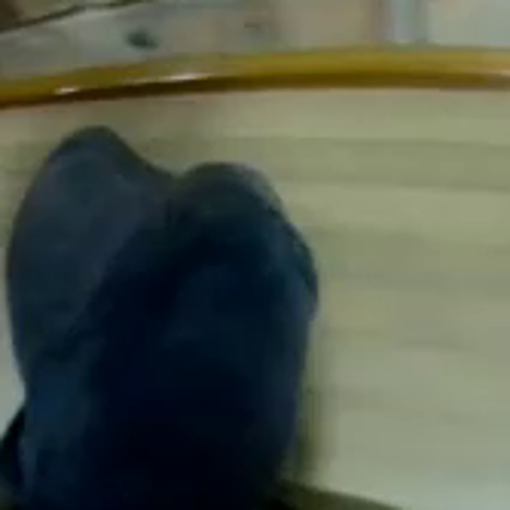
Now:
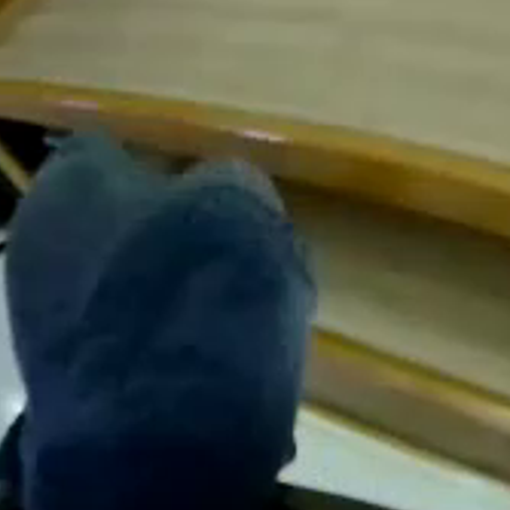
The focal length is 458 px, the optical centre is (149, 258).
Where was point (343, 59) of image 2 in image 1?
out of view
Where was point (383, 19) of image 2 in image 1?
out of view
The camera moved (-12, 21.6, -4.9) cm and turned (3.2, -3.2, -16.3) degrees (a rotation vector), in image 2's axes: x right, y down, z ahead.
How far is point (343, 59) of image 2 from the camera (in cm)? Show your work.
Same point in image 1: out of view, so can't triangulate
Depth by eye ≈ 19.0 cm
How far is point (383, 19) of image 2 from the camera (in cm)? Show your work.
Same point in image 1: out of view, so can't triangulate
Depth by eye ≈ 19.5 cm
